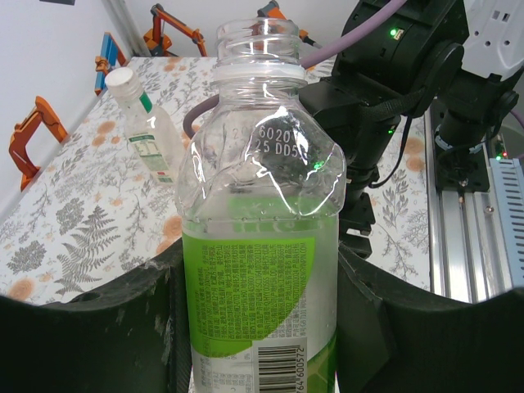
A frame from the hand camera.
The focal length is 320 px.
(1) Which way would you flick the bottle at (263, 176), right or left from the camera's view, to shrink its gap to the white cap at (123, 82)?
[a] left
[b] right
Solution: [a] left
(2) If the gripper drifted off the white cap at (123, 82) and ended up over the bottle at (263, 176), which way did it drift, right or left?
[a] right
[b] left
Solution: [a] right
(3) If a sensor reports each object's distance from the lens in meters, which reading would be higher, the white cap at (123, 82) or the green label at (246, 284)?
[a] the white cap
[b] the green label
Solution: [a] the white cap
